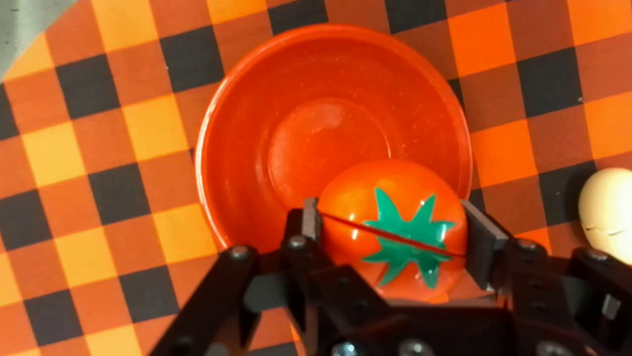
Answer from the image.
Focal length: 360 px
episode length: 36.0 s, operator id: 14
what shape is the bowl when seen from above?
the bowl looks round from above.

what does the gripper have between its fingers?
a shiny toy tomato

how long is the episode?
the episode is 36.0 seconds long.

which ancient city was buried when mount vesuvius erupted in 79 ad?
pompeii

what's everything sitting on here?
a checkered cloth

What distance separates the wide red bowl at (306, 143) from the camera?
It's roughly 10.5 inches from the lens.

